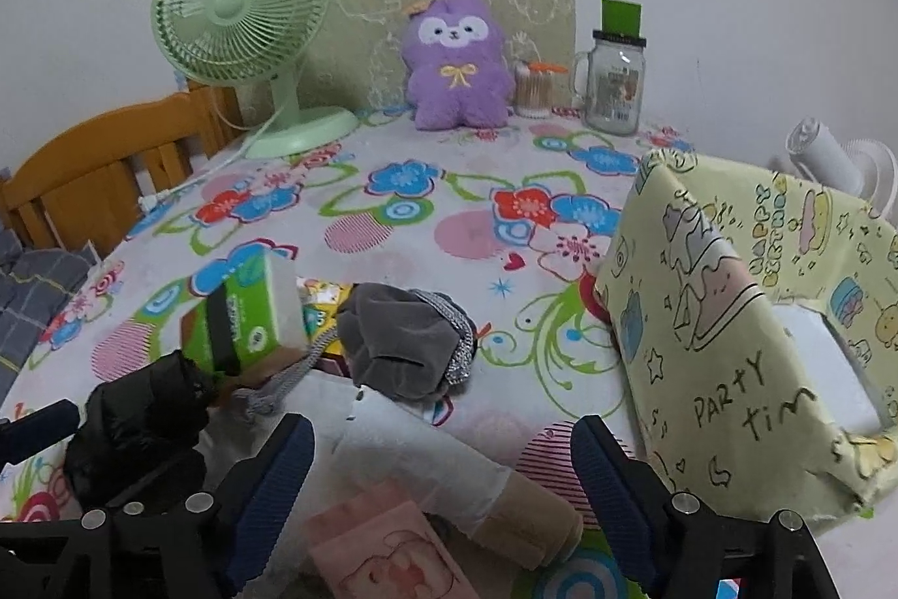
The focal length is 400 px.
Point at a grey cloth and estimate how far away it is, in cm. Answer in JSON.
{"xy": [399, 336], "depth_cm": 15.0}
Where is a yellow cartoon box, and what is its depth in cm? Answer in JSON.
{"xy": [714, 242], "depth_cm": 10.1}
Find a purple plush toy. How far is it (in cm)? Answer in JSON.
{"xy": [461, 80], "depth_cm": 43.5}
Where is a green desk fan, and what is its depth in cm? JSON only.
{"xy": [239, 3], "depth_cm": 28.4}
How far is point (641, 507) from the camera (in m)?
0.07
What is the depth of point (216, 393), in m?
0.16
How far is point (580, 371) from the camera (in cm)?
19.3
